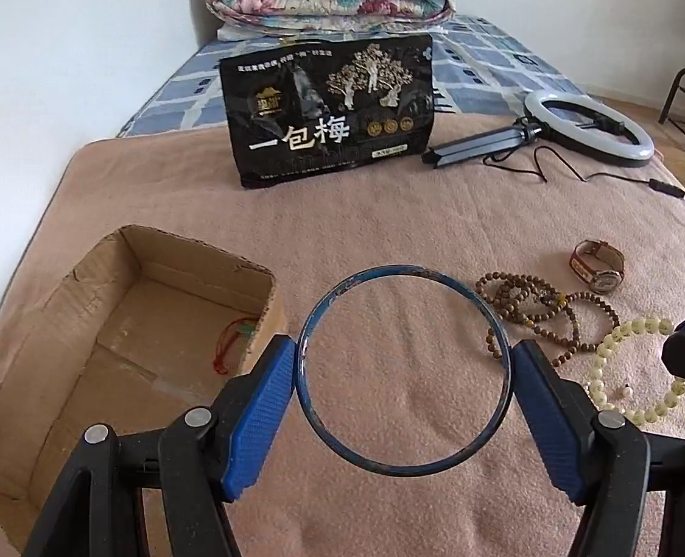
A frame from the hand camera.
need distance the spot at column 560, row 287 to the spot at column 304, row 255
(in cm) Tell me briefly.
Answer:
Approximately 23.8 cm.
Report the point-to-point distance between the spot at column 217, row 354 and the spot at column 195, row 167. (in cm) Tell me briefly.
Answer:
About 27.4 cm.
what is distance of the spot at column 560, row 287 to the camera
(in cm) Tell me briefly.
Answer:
About 30.3 cm from the camera.
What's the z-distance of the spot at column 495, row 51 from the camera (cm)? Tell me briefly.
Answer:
About 85.2 cm from the camera.
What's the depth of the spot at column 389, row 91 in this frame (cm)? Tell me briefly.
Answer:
37.9 cm from the camera.
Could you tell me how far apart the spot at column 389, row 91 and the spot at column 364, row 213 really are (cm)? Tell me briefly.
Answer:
Just about 14.4 cm.
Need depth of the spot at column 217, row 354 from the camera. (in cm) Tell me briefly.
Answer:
About 26.6 cm from the camera.
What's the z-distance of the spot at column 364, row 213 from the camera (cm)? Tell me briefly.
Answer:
Approximately 37.5 cm.
